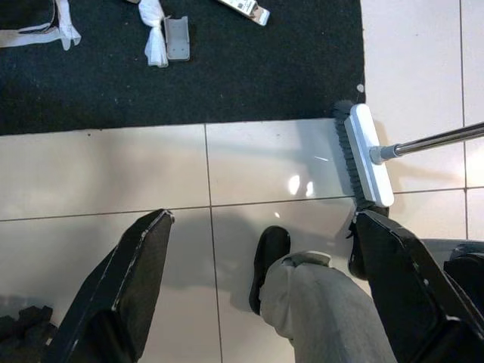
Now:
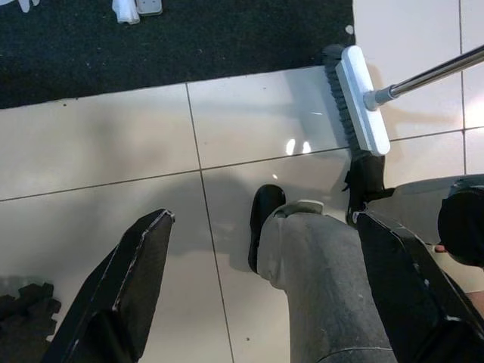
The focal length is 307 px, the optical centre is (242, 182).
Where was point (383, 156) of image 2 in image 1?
[387, 208]
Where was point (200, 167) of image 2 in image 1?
[210, 204]
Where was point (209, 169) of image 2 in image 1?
[219, 207]
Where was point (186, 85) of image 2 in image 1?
[205, 125]
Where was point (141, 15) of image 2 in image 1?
[169, 60]
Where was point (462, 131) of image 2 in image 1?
[464, 189]
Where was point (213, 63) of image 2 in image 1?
[232, 108]
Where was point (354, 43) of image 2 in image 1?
[363, 101]
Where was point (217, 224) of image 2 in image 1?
[221, 261]
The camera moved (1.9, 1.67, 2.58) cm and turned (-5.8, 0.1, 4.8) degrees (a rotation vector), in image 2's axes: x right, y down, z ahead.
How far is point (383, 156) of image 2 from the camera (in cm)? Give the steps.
Same point in image 1: (387, 208)
Lens distortion: small
Corrected for the turn = (387, 208) rotated by (5.8, -0.1, -4.8) degrees = (387, 165)
Shift in y = 165 − 156 = 9 px, too small to triangulate
Depth by eye ≈ 64.8 cm
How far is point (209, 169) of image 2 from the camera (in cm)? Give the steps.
Same point in image 1: (219, 207)
Lens distortion: small
Corrected for the turn = (219, 207) rotated by (5.8, -0.1, -4.8) degrees = (219, 178)
Shift in x = 219 − 209 = 10 px
Pixels from centre = 219 − 242 = -23 px
Depth = (focal length × move right − pixels from centre × move ahead) ÷ shift = (307 × 1.9 − (-23) × 2.58) ÷ 10 = (583.3 − (-59.34)) ÷ 10 = 642.64 ÷ 10 = 64.3 cm
